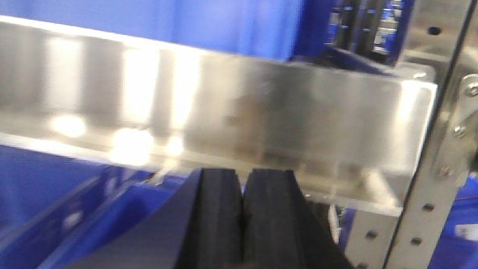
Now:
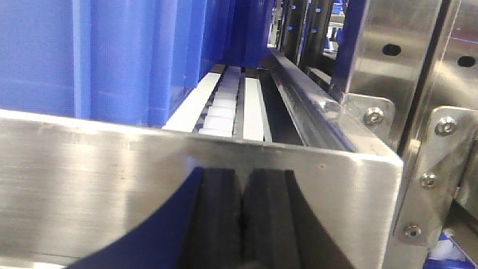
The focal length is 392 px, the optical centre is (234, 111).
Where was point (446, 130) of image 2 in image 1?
[473, 92]
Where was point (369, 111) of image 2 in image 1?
[415, 76]
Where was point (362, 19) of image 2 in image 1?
[412, 11]
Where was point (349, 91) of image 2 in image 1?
[400, 60]
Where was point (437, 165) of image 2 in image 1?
[466, 120]
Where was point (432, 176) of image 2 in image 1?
[462, 127]
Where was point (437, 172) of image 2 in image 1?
[466, 124]
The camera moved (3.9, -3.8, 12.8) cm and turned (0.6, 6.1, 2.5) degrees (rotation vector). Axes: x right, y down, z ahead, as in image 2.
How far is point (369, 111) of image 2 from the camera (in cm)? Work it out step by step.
Match in image 1: (415, 76)
Lens distortion: small
Without the rotation = (415, 76) rotated by (-0.6, -6.1, -2.5) degrees = (365, 75)
Shift in y = 75 − 111 = -36 px
Pixels from centre = 75 − 111 = -36 px
Depth = (focal length × move down − pixels from centre × move ahead) ÷ shift = (392 × (-3.8) − (-36) × 12.8) ÷ (-36) = (-1489.6 − (-460.8)) ÷ (-36) = -1028.8 ÷ (-36) = 28.6 cm
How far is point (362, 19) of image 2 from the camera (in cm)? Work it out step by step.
Match in image 1: (412, 11)
Lens distortion: small
Without the rotation = (412, 11) rotated by (-0.6, -6.1, -2.5) degrees = (359, 13)
Shift in y = 13 − 19 = -6 px, too small to triangulate
Depth ≈ 26.2 cm
